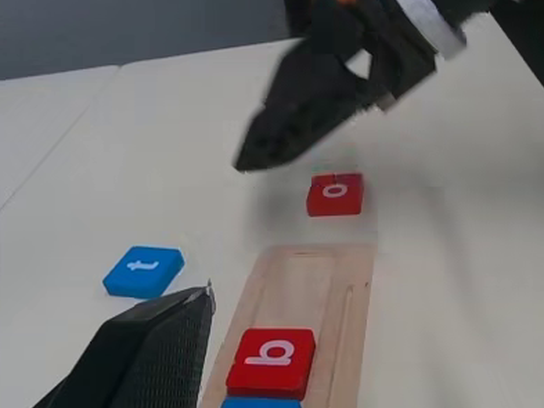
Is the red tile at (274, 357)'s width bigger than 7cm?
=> nope
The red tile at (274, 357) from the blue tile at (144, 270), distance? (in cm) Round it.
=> 11cm
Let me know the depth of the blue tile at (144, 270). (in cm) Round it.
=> 30cm
